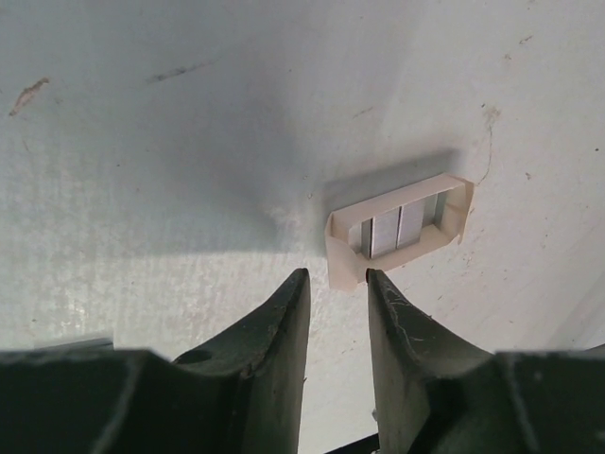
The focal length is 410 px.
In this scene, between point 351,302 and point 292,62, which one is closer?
point 292,62

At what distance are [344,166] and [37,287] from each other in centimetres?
10.1

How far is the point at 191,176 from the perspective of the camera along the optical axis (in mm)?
122

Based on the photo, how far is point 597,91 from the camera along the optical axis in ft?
0.587

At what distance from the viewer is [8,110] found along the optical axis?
0.311 ft

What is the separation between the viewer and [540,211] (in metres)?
0.225

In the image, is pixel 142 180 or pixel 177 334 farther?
pixel 177 334

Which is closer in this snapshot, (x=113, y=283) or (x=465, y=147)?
(x=113, y=283)

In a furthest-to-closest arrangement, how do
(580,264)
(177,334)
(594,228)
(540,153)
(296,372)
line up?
(580,264), (594,228), (540,153), (177,334), (296,372)

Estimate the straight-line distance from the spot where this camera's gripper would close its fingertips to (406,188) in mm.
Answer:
46

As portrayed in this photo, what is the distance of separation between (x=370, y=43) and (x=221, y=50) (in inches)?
1.73

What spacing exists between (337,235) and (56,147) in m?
0.092

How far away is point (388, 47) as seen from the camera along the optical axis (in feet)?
0.400

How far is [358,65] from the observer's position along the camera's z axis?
12.2 cm

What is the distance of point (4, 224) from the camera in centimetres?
10.9

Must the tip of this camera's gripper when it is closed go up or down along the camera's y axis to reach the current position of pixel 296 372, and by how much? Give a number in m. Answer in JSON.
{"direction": "down", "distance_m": 0.019}

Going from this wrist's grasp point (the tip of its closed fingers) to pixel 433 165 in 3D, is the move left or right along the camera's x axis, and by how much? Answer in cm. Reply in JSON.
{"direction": "right", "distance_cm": 4.1}

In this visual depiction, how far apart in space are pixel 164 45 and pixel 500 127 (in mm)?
134

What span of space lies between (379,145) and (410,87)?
0.022m

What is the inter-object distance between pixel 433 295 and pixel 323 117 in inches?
5.66

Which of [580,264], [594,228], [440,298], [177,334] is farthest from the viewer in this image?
[580,264]

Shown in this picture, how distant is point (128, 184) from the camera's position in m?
0.116

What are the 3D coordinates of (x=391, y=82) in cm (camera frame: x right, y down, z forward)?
(2.9, -4.7, 13.0)

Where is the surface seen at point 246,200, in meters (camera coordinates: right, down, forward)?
(-0.018, -0.008, 0.135)

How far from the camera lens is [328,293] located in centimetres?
18.5

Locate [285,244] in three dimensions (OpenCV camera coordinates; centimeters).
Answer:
(-0.6, 0.7, 15.4)

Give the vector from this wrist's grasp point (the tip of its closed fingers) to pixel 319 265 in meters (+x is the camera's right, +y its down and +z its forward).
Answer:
(-0.005, -0.002, 0.022)
